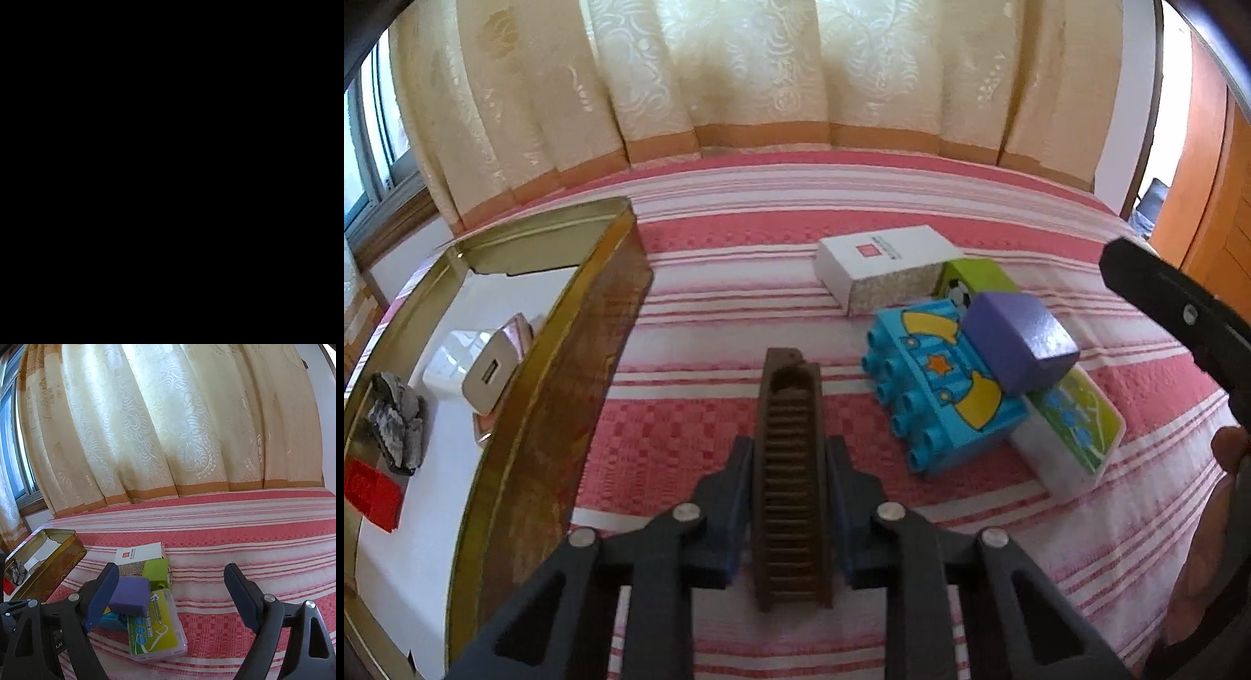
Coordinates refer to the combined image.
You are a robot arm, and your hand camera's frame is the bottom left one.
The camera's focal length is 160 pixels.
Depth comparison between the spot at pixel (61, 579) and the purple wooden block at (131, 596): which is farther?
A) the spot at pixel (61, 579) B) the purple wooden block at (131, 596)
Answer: A)
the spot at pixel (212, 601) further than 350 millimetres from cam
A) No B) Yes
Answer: A)
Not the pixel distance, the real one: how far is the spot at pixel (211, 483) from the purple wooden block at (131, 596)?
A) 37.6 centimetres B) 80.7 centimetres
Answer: A)
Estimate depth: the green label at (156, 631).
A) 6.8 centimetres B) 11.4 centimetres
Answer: B)
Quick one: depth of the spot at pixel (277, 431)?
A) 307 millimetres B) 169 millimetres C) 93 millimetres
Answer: A)
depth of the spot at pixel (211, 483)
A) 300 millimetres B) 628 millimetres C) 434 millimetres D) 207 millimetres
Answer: C)
